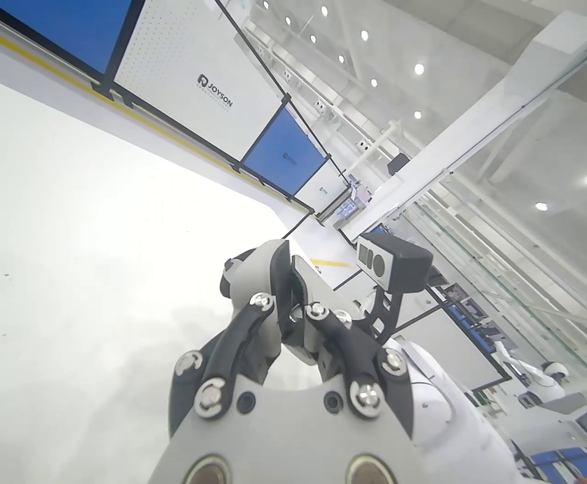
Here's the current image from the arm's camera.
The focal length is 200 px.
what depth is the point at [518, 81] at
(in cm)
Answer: Roughly 197.2 cm.
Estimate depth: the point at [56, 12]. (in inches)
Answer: I'd say 43.8 in.
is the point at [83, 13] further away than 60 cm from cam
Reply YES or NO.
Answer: YES
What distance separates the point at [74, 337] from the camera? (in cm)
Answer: It's about 16.2 cm away.
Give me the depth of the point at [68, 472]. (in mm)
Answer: The point at [68, 472] sits about 124 mm away.
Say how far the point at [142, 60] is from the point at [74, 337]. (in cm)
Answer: 183.1 cm or so.
